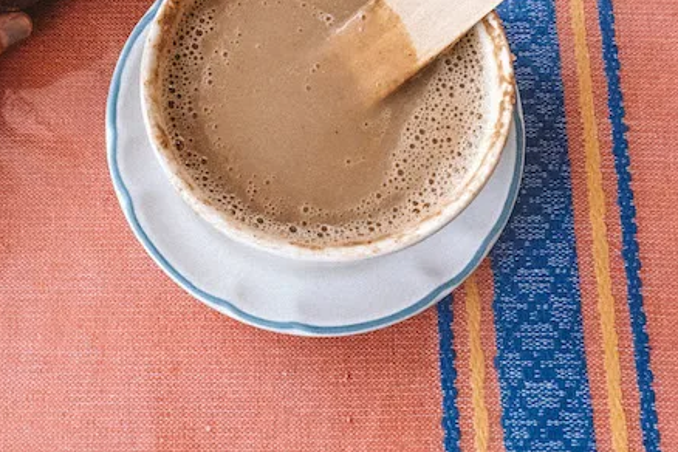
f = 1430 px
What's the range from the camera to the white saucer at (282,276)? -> Roughly 18.9 in.
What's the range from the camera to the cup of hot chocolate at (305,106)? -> Roughly 18.8 in.
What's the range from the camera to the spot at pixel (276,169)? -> Roughly 18.5 in.
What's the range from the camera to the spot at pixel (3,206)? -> Roughly 20.3 in.
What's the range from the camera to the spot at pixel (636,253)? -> Roughly 20.0 in.
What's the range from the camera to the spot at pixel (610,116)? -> Roughly 20.7 in.
